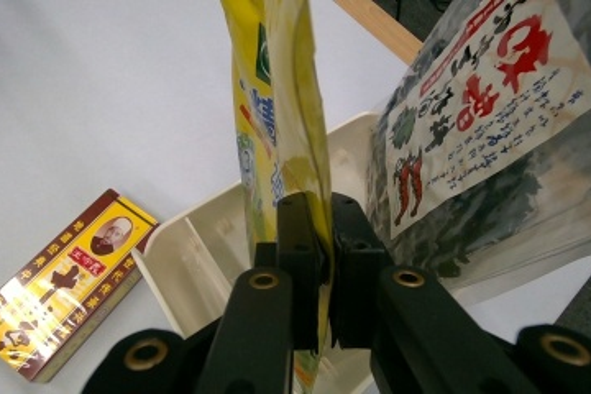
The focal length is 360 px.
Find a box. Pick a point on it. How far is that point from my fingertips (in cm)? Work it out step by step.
Where the fingertips would meet: pixel (313, 218), depth ≈ 11.2 cm
Box: pixel (35, 320), depth ≈ 22.2 cm
Ahead = object depth - fingertip depth = 22.2 - 11.2 = 11.0 cm
Right of the fingertips ≈ -16.5 cm
Down from the fingertips ≈ 7.1 cm
Total distance = √(ahead² + right² + down²) = √(11.0² + (-16.5)² + 7.1²) = 21.1 cm
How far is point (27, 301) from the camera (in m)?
0.226
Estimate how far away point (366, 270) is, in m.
0.077
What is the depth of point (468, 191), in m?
0.153
